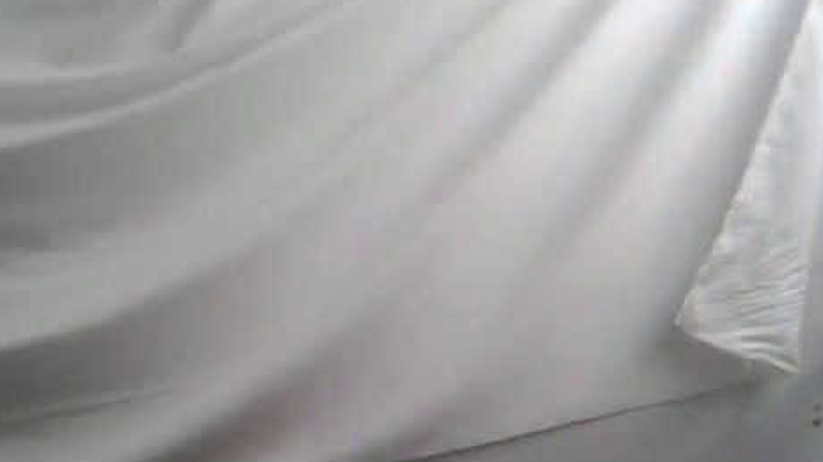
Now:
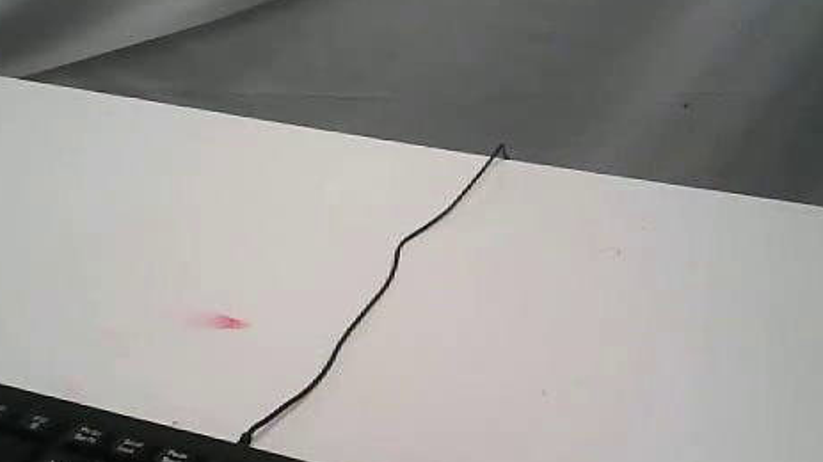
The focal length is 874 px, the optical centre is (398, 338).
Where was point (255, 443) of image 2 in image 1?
out of view
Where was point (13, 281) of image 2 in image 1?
out of view
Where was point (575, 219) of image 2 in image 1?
out of view
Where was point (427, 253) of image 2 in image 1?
out of view
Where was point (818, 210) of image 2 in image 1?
out of view
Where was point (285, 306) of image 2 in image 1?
out of view
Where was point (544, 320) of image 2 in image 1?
out of view
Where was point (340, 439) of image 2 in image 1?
out of view
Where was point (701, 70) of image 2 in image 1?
out of view
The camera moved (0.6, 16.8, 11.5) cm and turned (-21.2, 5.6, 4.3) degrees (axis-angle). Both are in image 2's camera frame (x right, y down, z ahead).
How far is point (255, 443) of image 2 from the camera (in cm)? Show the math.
Same point in image 1: out of view, so can't triangulate
Estimated depth ≈ 38.0 cm
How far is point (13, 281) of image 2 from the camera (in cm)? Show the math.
Same point in image 1: out of view, so can't triangulate
Estimated depth ≈ 47.9 cm
